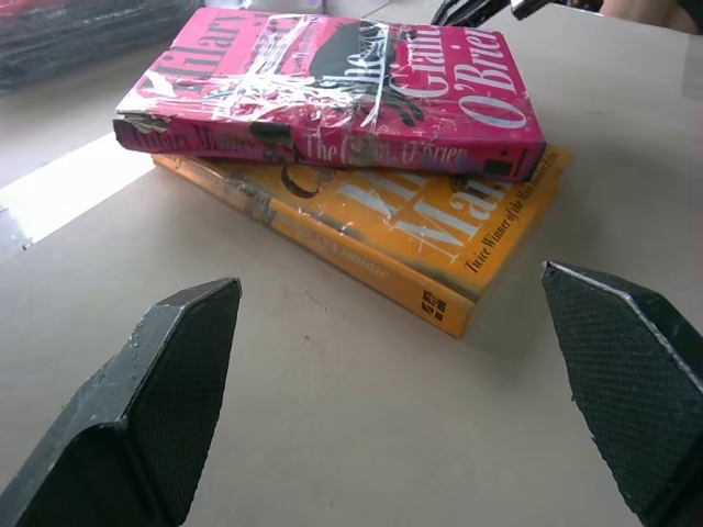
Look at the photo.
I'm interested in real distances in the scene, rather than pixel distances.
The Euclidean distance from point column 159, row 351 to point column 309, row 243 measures 151 millimetres.
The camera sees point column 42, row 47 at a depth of 303 millimetres.
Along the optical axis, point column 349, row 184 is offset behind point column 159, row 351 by 153 millimetres.
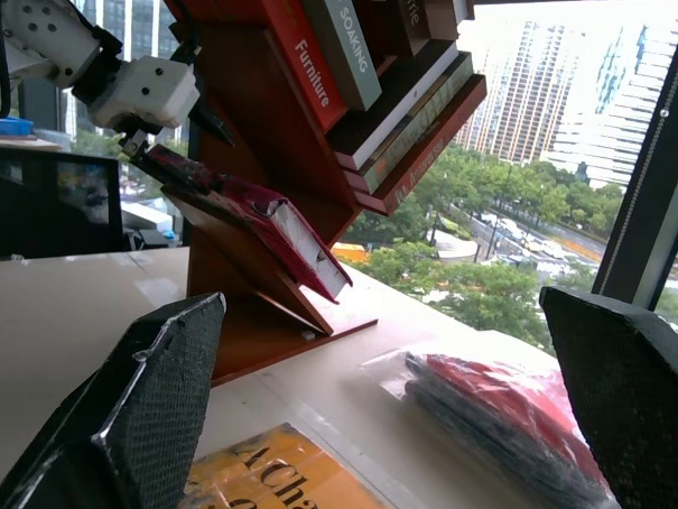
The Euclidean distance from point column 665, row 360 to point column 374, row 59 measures 471 millimetres.
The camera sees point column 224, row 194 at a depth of 383 millimetres.
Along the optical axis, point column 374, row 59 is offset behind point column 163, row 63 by 121 millimetres.
